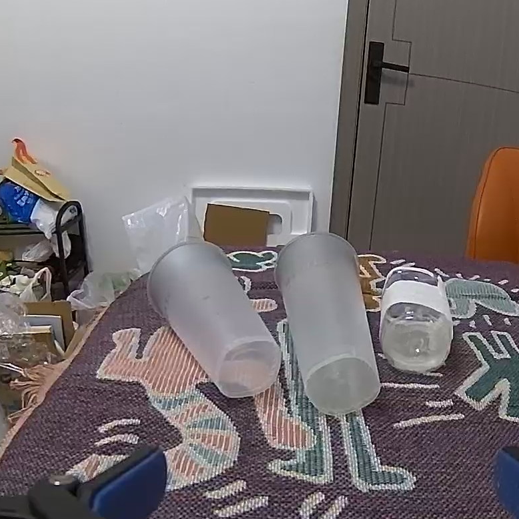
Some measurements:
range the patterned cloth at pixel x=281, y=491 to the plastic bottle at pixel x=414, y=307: 19.4cm
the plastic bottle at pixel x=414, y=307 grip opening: 6.0cm
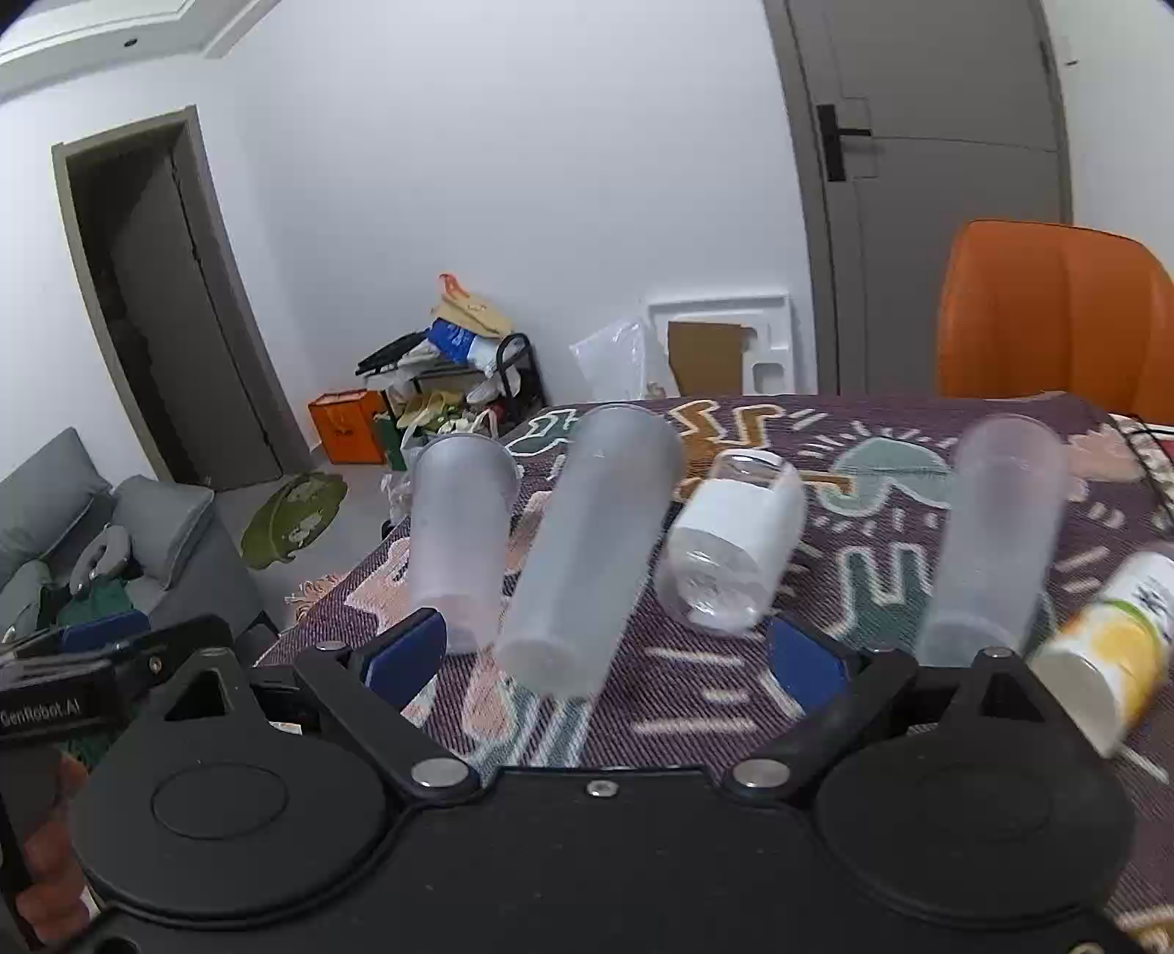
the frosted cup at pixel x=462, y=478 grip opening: 6.1cm
